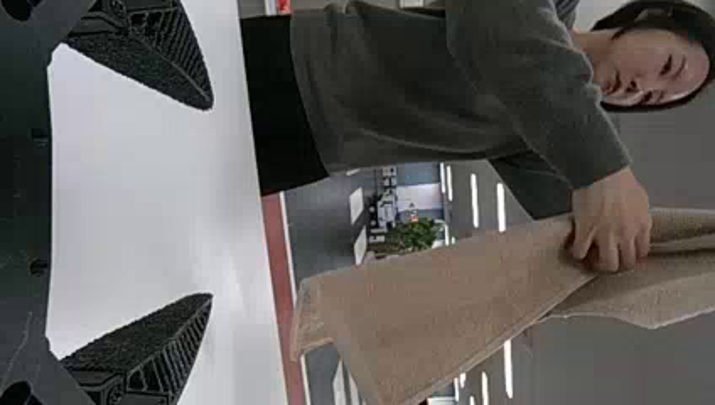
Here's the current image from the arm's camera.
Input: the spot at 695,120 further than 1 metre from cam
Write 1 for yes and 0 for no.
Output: 1
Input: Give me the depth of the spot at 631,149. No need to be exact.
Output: Depth: 267 centimetres.
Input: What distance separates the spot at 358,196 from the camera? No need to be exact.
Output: The camera is 798 centimetres from the spot at 358,196.
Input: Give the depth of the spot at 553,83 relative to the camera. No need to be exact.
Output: About 49 centimetres.
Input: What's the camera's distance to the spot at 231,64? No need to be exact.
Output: About 55 centimetres.
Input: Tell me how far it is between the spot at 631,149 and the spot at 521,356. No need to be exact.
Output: About 422 centimetres.
